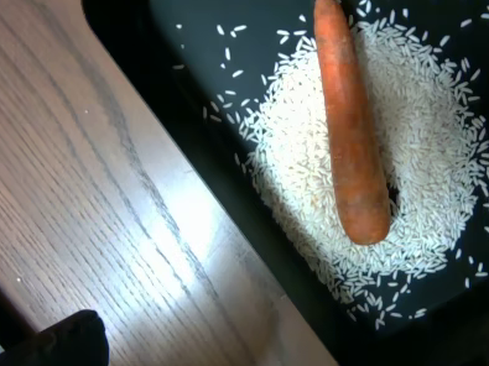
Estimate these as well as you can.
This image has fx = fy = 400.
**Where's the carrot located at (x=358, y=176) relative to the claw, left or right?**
Right.

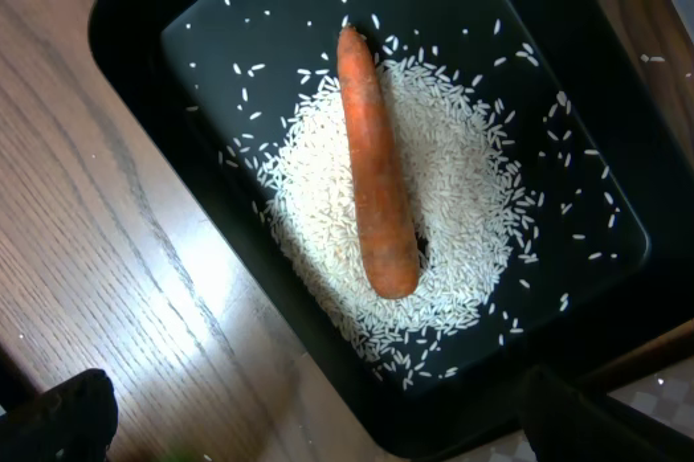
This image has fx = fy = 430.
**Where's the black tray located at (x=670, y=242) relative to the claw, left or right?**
Right.

